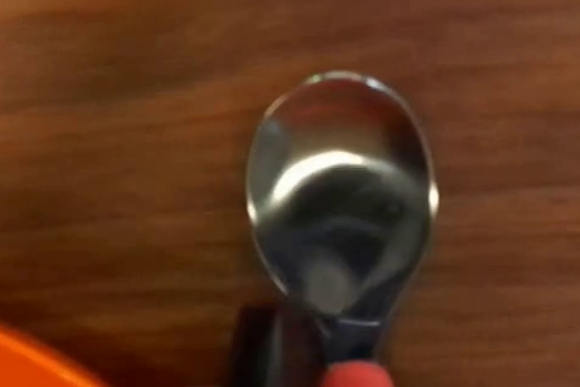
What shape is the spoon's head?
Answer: Oval
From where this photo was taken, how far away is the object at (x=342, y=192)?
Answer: 0.150 meters
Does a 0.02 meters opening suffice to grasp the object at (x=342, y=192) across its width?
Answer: No
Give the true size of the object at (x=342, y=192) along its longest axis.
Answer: 0.050 meters
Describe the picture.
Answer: A shiny metal spoon is seen over a brown wooden surface, with something red at the bottom edge and something orange in the lower left corner.
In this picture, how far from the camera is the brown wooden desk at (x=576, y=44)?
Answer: 0.149 meters
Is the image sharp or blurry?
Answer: Somewhat blurry
